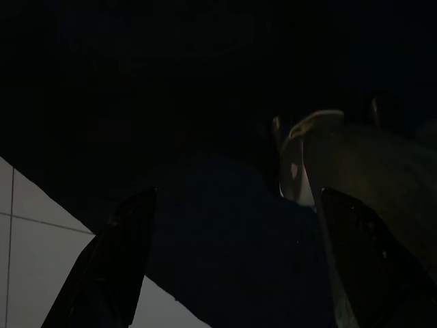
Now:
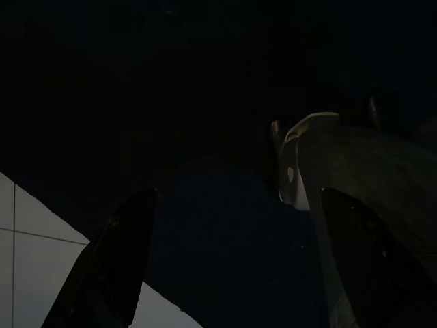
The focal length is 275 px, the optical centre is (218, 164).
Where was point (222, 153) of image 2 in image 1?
[223, 147]
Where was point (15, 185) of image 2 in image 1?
[14, 170]
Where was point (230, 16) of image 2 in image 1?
[238, 10]
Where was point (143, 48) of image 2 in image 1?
[150, 38]
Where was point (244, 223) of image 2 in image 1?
[242, 217]
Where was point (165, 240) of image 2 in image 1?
[164, 230]
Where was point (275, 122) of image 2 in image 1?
[276, 118]
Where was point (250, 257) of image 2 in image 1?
[247, 250]
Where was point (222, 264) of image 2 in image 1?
[219, 257]
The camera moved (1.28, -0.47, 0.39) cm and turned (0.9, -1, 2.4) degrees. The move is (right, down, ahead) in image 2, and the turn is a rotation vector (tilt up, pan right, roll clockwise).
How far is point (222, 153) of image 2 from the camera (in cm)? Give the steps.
In image 1: (223, 147)
Lens distortion: small
Without the rotation = (223, 147) rotated by (-0.9, 1, -2.4) degrees = (227, 151)
Parallax in x = 227 − 222 = 5 px, too small to triangulate
Depth ≈ 57.5 cm
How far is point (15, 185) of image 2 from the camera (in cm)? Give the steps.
In image 1: (14, 170)
Lens distortion: small
Without the rotation = (14, 170) rotated by (-0.9, 1, -2.4) degrees = (22, 183)
Parallax in x = 22 − 15 = 7 px, too small to triangulate
Depth ≈ 54.2 cm
